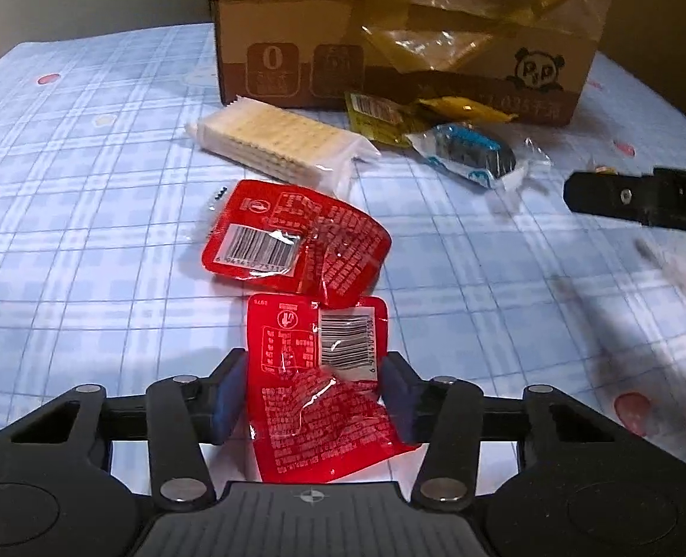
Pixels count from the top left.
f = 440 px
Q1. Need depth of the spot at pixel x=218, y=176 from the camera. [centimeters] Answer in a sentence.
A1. The depth of the spot at pixel x=218, y=176 is 24.0 cm.

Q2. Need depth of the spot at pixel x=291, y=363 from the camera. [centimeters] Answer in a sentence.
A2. The depth of the spot at pixel x=291, y=363 is 13.8 cm.

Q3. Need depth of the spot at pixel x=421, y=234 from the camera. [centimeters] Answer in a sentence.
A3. The depth of the spot at pixel x=421, y=234 is 22.5 cm.

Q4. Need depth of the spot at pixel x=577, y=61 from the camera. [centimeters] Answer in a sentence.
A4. The depth of the spot at pixel x=577, y=61 is 28.1 cm.

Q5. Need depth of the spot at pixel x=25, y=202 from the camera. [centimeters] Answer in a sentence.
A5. The depth of the spot at pixel x=25, y=202 is 21.2 cm.

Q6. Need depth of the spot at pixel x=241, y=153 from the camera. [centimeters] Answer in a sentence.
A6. The depth of the spot at pixel x=241, y=153 is 24.2 cm.

